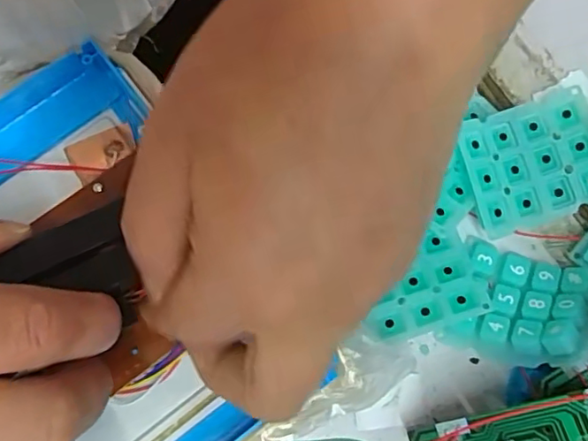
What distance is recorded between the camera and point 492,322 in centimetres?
22.5

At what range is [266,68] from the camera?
116 millimetres

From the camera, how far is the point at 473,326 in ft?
0.750

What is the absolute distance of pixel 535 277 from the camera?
0.234 meters

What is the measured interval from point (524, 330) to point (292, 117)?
0.498ft

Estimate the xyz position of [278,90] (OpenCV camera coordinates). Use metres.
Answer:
(-0.003, -0.027, 0.116)

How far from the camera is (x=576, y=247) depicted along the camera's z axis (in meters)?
0.236

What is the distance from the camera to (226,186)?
0.393 feet

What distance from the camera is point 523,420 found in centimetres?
19.6

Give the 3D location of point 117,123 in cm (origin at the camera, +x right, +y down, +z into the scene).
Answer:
(-7.3, -4.1, 23.7)

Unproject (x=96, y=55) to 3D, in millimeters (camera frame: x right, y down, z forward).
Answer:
(-79, -67, 231)

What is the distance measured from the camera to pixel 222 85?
121mm

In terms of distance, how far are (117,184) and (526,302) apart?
0.171m

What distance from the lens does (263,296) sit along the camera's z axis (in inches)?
4.97
